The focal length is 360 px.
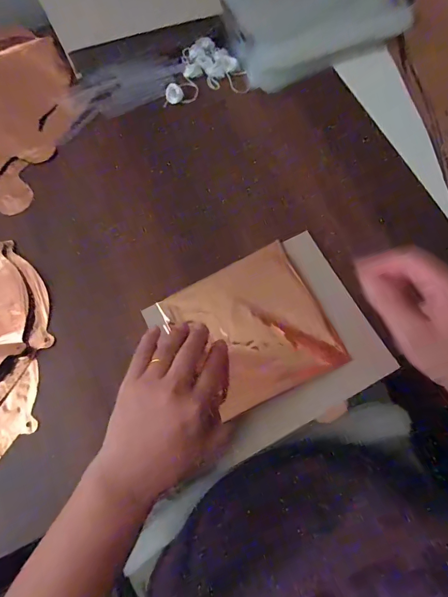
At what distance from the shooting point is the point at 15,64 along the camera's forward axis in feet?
1.433

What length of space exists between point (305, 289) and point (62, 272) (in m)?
0.244

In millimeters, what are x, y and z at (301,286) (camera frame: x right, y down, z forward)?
(78, -12, 358)

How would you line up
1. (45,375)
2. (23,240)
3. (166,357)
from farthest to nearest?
(23,240) > (45,375) > (166,357)

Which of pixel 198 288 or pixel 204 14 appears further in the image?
pixel 204 14

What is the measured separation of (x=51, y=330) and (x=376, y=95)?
0.470 meters

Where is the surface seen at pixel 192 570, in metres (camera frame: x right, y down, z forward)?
(-0.021, 0.183, 0.243)

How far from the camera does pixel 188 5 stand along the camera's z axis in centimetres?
44.7

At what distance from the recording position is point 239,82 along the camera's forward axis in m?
0.445

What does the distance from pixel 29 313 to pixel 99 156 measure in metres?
0.195

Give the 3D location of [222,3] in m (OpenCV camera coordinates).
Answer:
(-0.002, -0.370, 0.445)

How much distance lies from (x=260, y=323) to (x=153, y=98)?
1.012 feet

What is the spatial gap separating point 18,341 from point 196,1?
45.7 centimetres

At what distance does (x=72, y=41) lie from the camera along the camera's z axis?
0.425 meters

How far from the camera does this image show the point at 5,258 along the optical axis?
0.362 metres

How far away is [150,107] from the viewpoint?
0.437 m

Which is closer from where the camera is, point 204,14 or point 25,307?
point 25,307

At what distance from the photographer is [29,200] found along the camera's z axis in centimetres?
39.0

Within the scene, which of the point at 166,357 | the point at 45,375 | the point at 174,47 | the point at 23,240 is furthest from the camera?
the point at 174,47

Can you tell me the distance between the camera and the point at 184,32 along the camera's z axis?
449 millimetres

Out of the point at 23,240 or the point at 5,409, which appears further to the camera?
the point at 23,240

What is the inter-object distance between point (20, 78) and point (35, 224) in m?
0.202

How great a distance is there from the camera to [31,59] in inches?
17.28
